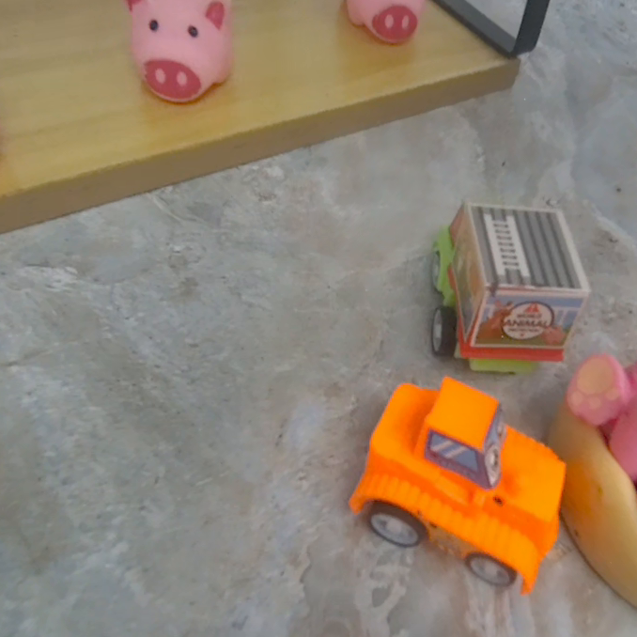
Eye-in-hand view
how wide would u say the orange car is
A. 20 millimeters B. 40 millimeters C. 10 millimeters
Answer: B. 40 millimeters
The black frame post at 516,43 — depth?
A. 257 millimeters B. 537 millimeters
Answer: A. 257 millimeters
